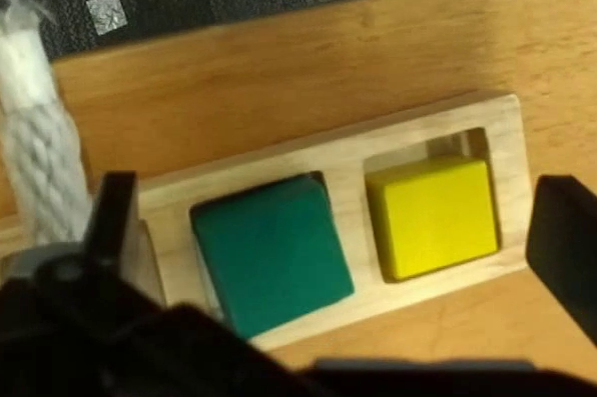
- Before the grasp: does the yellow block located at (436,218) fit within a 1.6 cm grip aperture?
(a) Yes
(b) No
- b
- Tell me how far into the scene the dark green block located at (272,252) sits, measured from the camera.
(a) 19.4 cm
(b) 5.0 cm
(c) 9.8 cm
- a
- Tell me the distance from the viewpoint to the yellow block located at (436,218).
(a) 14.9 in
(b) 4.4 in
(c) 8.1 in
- c
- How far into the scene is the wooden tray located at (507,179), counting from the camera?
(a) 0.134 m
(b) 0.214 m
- b
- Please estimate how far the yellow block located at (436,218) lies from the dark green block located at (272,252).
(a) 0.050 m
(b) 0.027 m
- a
